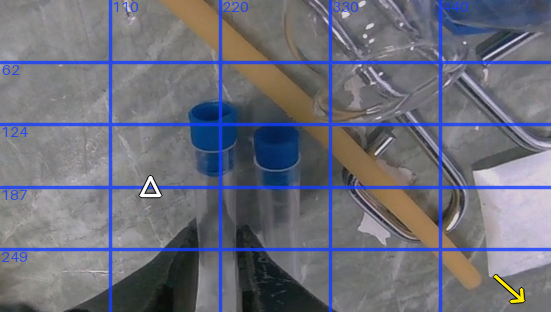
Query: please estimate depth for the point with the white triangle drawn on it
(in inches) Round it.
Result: 5 inches
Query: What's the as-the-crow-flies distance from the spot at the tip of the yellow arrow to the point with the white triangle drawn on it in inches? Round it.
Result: 6 inches
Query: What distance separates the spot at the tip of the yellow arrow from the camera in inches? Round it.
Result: 7 inches
